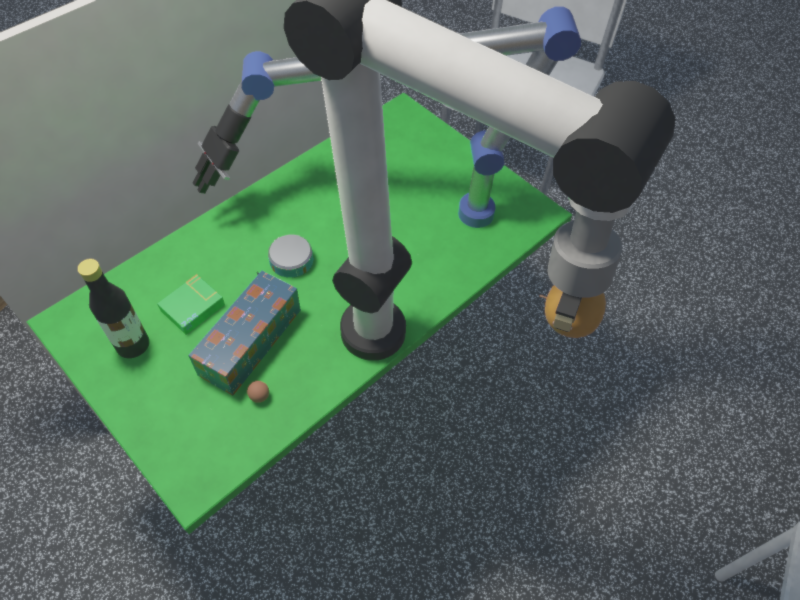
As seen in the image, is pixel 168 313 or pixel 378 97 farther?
pixel 168 313

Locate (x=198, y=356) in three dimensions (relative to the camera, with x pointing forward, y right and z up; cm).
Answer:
(115.2, -33.5, -9.4)

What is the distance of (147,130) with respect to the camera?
4.716ft

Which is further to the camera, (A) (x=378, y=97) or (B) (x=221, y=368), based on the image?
(B) (x=221, y=368)

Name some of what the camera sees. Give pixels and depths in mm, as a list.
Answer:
- box (245, 332): 1181 mm
- bottle (114, 312): 1116 mm

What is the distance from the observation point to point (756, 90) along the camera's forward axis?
9.839 ft

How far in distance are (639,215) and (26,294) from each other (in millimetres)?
2036

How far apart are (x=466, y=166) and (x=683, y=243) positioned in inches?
52.40

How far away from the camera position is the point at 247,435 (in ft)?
3.79

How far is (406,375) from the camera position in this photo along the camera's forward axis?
2178mm

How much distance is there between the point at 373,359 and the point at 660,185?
1860 millimetres

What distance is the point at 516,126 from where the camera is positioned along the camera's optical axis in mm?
699

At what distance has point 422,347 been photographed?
88.06 inches

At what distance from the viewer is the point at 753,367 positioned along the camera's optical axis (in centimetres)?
223.0

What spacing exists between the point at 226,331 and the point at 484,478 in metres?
1.08

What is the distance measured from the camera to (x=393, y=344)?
4.005 ft

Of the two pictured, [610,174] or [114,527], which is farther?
[114,527]

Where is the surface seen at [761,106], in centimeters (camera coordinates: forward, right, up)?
(294.1, 153.3, 82.1)
